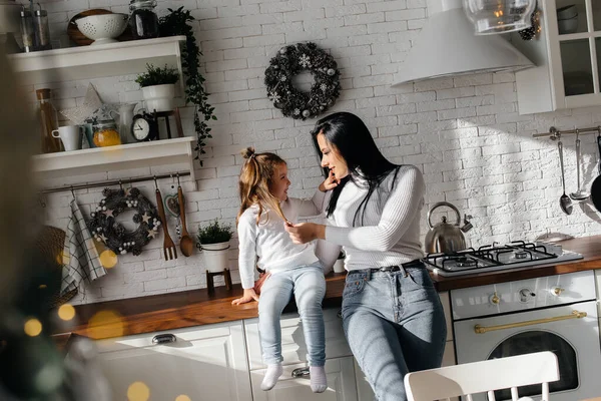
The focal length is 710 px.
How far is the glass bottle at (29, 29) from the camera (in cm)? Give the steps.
Opposite edges: (26, 7), (29, 52)
Physical size ≈ 19.4 cm
Size in pixels = sqrt((29 - 26)^2 + (52 - 7)^2) = 45 px
Depth = focal length * physical size / size in pixels = 710 * 19.4 / 45 = 306.1 cm
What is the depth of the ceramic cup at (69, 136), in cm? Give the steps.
Opposite edges: (51, 134), (83, 134)
Physical size ≈ 15.0 cm
Size in pixels = 83 - 51 = 32 px
Depth = focal length * physical size / size in pixels = 710 * 15.0 / 32 = 332.8 cm
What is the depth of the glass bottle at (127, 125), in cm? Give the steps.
Opposite edges: (127, 102), (127, 143)
Physical size ≈ 20.0 cm
Size in pixels = 143 - 102 = 41 px
Depth = focal length * physical size / size in pixels = 710 * 20.0 / 41 = 346.3 cm
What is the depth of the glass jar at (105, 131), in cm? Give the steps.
Opposite edges: (92, 135), (120, 135)
Physical size ≈ 13.1 cm
Size in pixels = 120 - 92 = 28 px
Depth = focal length * physical size / size in pixels = 710 * 13.1 / 28 = 332.2 cm
